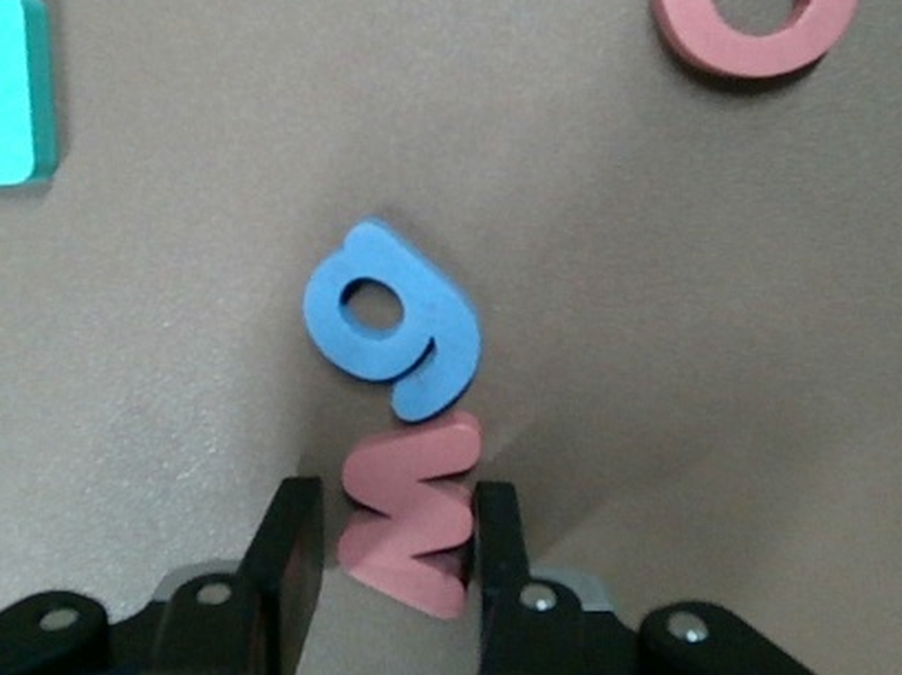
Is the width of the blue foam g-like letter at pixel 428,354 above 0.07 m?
no
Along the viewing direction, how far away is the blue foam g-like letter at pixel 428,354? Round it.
15 cm
